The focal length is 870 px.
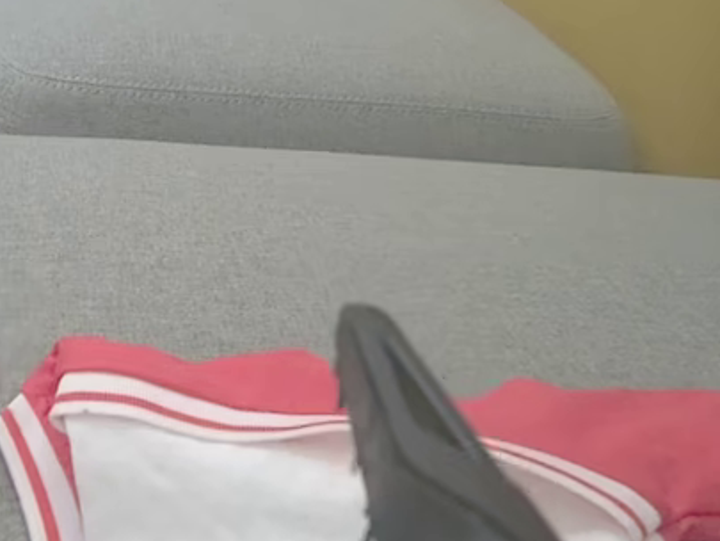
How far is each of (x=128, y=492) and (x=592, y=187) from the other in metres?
0.366

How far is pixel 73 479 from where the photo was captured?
0.771 feet

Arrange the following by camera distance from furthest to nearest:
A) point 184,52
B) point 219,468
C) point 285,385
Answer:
1. point 184,52
2. point 285,385
3. point 219,468

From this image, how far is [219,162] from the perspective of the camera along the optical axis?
1.479ft

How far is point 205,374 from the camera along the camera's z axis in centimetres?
25.8

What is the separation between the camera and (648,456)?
10.36 inches

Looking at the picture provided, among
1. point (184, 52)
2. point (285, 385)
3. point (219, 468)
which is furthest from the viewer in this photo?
point (184, 52)

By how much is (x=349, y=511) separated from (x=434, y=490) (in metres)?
0.152

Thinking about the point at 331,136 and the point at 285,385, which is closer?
the point at 285,385

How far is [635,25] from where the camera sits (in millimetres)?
862

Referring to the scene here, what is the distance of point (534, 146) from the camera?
0.742 meters

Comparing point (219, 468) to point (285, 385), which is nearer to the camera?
point (219, 468)

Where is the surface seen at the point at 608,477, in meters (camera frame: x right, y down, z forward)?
(0.063, 0.054, 0.246)

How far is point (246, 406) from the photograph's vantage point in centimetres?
24.9

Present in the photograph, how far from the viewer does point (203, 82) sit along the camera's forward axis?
63.6 cm

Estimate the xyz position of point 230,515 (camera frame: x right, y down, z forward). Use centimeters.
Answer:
(-3.3, 6.3, 22.2)

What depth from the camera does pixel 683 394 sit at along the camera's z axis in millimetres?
326

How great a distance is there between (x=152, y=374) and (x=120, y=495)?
3.9 centimetres

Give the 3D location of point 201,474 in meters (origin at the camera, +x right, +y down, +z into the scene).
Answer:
(-0.041, 0.054, 0.226)

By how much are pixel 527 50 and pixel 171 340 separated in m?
0.595

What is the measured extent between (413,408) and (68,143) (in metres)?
0.392

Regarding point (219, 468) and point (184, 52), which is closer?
point (219, 468)

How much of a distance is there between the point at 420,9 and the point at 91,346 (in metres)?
0.630
